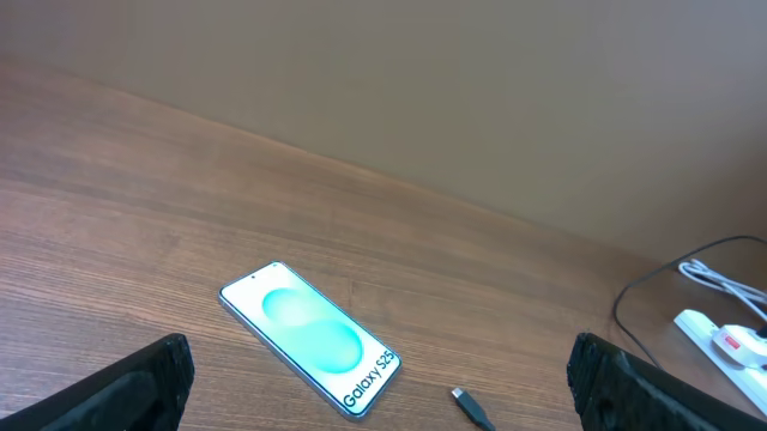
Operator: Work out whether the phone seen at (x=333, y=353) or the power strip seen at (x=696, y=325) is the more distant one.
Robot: The power strip
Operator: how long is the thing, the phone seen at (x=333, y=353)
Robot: 0.148 meters
